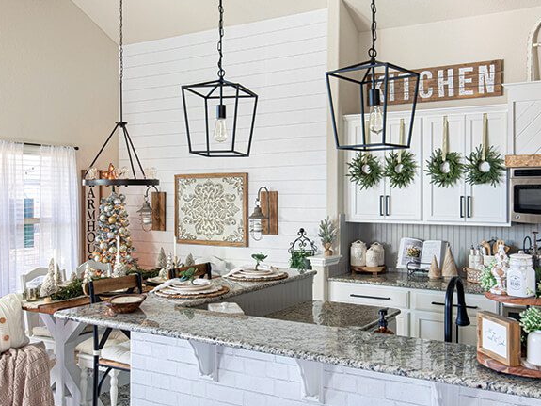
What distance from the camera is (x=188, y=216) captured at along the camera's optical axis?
637 centimetres

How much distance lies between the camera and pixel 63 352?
438 cm

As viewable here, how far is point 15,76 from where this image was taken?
18.8ft

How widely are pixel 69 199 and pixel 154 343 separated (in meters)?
3.93

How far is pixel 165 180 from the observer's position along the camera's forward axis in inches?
259

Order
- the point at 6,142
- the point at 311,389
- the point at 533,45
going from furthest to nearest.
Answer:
1. the point at 6,142
2. the point at 533,45
3. the point at 311,389

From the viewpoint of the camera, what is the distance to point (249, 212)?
19.4 feet

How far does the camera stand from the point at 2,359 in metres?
3.75

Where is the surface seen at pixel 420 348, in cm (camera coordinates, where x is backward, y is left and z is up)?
(-200, -53, -51)

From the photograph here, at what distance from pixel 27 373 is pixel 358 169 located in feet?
10.2

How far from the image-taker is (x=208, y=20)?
19.7ft

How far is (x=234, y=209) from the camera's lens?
601cm

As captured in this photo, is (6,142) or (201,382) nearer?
(201,382)

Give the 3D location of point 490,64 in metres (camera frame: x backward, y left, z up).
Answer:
(-4.84, -1.90, 1.19)

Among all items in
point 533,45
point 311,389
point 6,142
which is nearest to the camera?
point 311,389

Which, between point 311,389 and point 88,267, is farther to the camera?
point 88,267

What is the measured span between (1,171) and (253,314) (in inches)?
137

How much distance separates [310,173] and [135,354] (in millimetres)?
3047

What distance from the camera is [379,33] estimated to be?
540 centimetres

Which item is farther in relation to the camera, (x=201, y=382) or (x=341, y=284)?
(x=341, y=284)

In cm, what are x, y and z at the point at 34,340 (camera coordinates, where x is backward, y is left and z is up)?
(-504, 207, -120)

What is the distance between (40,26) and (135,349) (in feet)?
14.6

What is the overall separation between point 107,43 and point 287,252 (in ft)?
10.9
